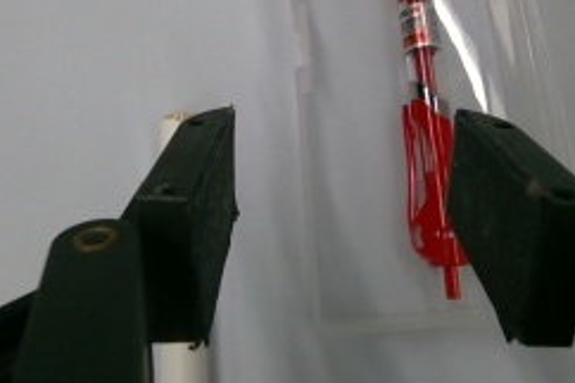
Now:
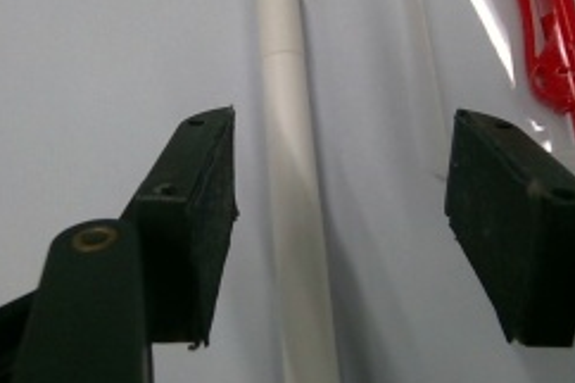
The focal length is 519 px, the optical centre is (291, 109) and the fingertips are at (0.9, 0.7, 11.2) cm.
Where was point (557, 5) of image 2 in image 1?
[439, 162]
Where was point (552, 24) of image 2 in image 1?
[434, 181]
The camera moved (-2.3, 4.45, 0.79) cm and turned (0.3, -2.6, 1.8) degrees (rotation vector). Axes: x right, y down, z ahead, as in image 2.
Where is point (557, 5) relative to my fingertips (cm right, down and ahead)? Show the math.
Same point in image 1: (439, 162)
Lens distortion: small
With the camera's turn undone = (439, 162) rotated by (-0.3, 2.6, -1.8) degrees = (467, 160)
Disparity in y = 160 - 5 = 155 px
Pixels from centre = 160 - 109 = 51 px
Depth = (focal length × move down - pixels from centre × move ahead) / disparity = (519 × 4.45 - 51 × 0.79) / 155 = (2309.55 - 40.29) / 155 = 2269.26 / 155 = 14.6 cm
Right of the camera = (x - centre x) × depth / focal length = (557 - 291) × 14.6 / 519 = 7.5 cm
Down from the camera = (y - centre y) × depth / focal length = (5 - 109) × 14.6 / 519 = -2.9 cm
Offset = (right, down, depth) - fingertips = (7.5, -2.9, 14.6) - (0.9, 0.7, 11.2) = (6.6, -3.6, 3.4) cm
Would closing now pinch that exact spot? no
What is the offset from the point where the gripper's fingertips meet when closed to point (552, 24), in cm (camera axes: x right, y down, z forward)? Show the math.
Same point in image 1: (434, 181)
Lens distortion: small
With the camera's turn undone = (434, 181) rotated by (-0.3, 2.6, -1.8) degrees = (462, 180)
Disparity in y = 180 - 24 = 156 px
Pixels from centre = 180 - 109 = 71 px
Depth = (focal length × move down - pixels from centre × move ahead) / disparity = (519 × 4.45 - 71 × 0.79) / 156 = (2309.55 - 56.09) / 156 = 2253.46 / 156 = 14.4 cm
Right of the camera = (x - centre x) × depth / focal length = (552 - 291) × 14.4 / 519 = 7.2 cm
Down from the camera = (y - centre y) × depth / focal length = (24 - 109) × 14.4 / 519 = -2.4 cm
Offset = (right, down, depth) - fingertips = (7.2, -2.4, 14.4) - (0.9, 0.7, 11.2) = (6.3, -3.1, 3.2) cm
Would closing now pinch that exact spot? no
